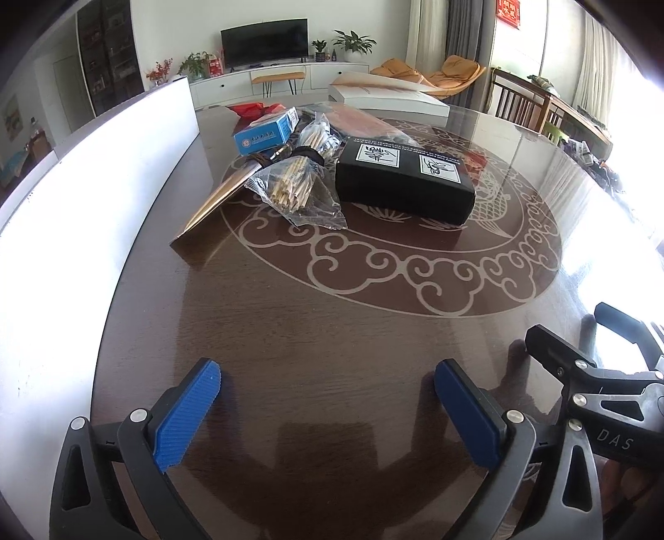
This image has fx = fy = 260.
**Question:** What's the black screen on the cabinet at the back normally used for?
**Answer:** It's a TV, used for watching shows and other video.

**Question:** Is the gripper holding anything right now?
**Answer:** No, the jaws are open with nothing between them.

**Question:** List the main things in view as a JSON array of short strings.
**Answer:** ["glossy dark table", "black box with white labels", "blue box", "clear plastic bag of thin sticks", "white flat box", "TV", "white cabinet", "potted plants", "tan lounge chair", "small wooden bench", "curtains", "gripper jaws"]

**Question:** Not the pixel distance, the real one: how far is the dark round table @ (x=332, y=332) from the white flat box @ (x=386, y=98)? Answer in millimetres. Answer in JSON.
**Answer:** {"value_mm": 417}

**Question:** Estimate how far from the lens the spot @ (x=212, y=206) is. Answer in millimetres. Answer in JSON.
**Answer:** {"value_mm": 164}

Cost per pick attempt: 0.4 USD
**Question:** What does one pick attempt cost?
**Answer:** 0.4 USD

